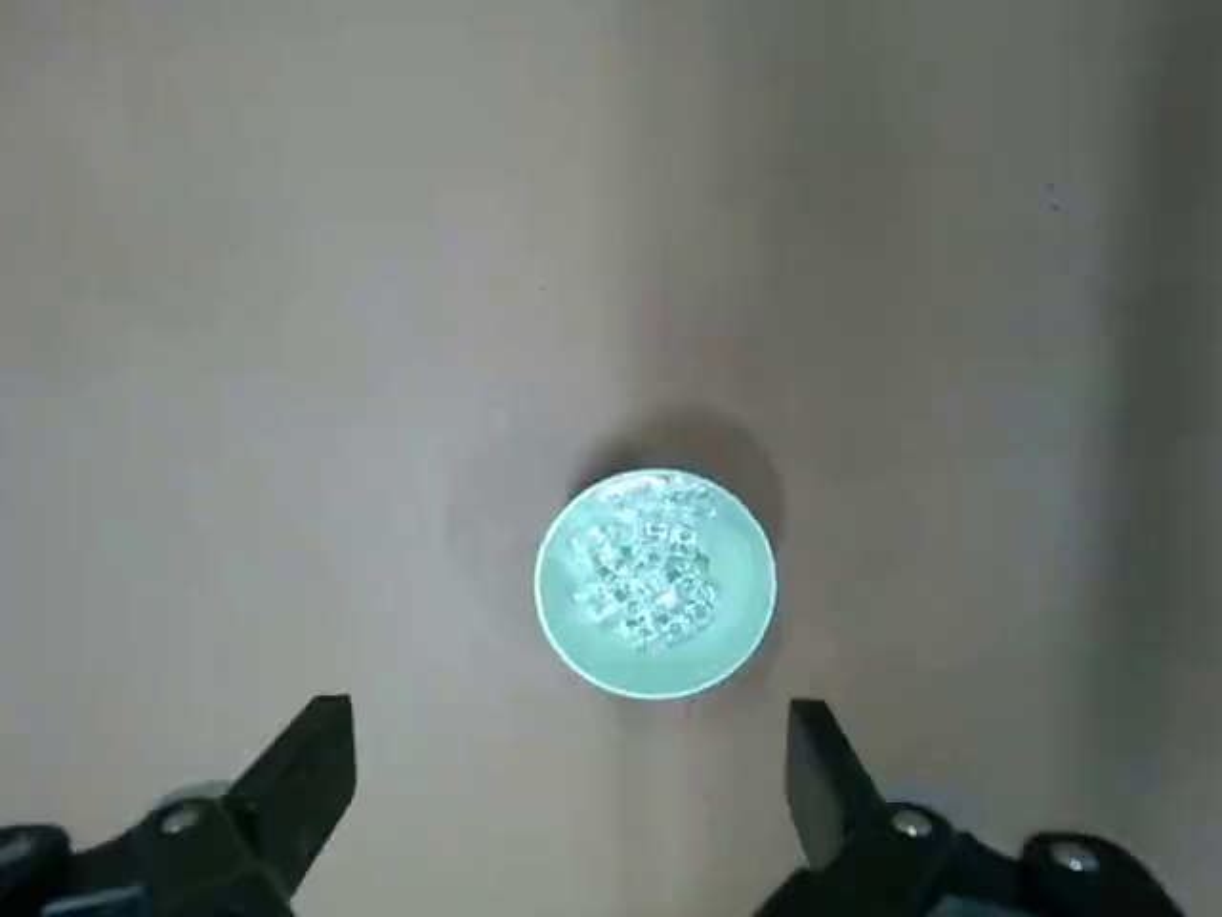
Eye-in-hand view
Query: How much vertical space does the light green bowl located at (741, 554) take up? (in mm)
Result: The light green bowl located at (741, 554) stands 39 mm high.
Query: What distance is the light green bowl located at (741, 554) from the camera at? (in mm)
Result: The picture puts the light green bowl located at (741, 554) at a depth of 433 mm.
